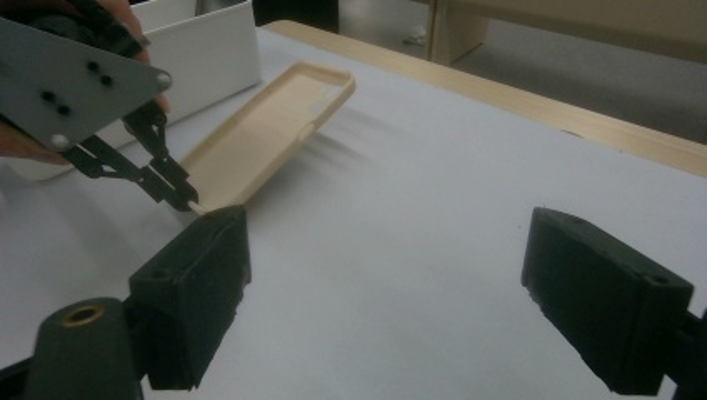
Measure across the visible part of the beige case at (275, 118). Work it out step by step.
Actual size ~ 15.9 cm
Endpoints: (200, 194), (328, 67)
Size in pixels = sqrt((328 - 200)**2 + (194 - 67)**2) = 180 px
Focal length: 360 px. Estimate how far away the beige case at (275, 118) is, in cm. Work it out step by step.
Depth = focal length * actual size / size in pixels = 360 * 15.9 / 180 = 31.8 cm
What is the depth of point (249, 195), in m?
0.28
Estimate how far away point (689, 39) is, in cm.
121.4
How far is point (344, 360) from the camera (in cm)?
20.7
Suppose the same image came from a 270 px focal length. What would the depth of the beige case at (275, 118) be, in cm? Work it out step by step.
Depth = focal length * actual size / size in pixels = 270 * 15.9 / 180 = 23.9 cm
